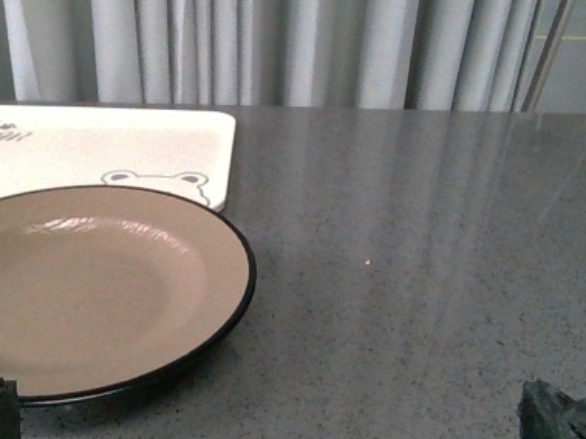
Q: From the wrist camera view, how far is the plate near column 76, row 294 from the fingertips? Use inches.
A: Roughly 11.6 inches.
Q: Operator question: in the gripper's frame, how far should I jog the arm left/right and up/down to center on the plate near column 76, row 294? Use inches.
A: Left by 3.5 inches, down by 5.5 inches.
